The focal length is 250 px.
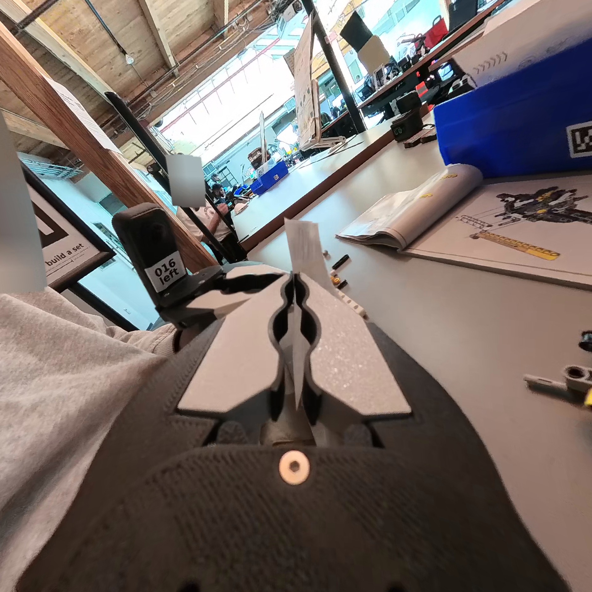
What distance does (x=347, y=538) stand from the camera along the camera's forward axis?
0.041 m

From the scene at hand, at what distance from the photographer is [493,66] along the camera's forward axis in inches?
8.92

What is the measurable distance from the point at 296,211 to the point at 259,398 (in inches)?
31.13

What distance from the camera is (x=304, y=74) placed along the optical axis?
3.733 feet

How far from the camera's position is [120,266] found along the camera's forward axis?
4341mm

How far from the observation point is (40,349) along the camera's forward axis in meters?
0.226

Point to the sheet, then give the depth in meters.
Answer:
(302, 246), 0.133 meters

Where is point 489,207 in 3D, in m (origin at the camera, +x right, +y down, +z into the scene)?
(0.201, -0.092, 0.258)

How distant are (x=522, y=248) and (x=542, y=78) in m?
0.138

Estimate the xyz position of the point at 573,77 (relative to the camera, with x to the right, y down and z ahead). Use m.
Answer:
(0.208, -0.164, 0.186)

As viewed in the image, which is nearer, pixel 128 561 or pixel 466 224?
pixel 128 561

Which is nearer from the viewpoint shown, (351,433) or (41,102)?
(351,433)

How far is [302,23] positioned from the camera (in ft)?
16.377

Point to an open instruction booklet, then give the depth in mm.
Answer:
[410, 214], 292 mm

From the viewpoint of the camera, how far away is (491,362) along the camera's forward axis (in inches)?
5.99

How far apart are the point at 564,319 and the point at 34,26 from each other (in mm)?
4525

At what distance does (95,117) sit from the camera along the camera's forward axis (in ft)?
14.711

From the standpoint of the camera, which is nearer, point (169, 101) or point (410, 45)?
point (410, 45)

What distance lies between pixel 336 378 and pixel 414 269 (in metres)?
0.224
